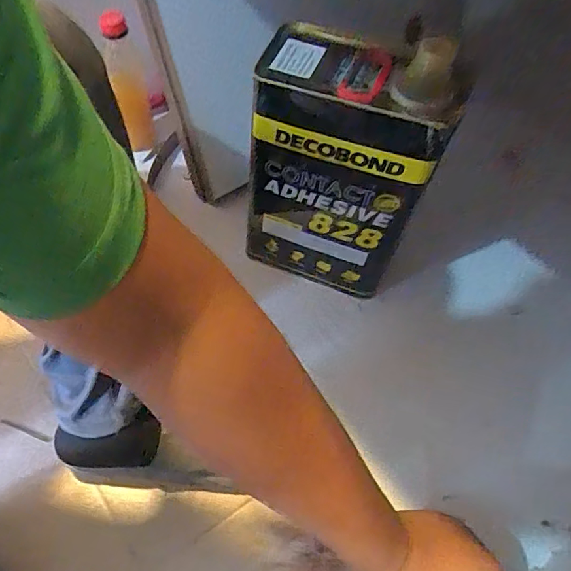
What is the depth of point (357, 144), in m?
0.456
